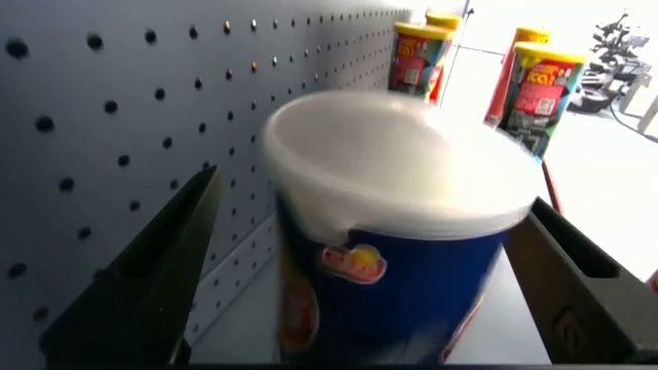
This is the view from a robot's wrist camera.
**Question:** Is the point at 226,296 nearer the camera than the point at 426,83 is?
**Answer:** Yes

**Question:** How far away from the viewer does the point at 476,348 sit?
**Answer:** ~28.0 centimetres

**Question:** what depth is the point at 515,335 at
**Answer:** ~29.4 centimetres

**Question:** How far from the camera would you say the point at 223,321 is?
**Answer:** ~28.3 centimetres

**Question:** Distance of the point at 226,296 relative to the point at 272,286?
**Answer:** ~5.0 centimetres

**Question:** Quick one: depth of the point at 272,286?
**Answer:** ~32.3 centimetres

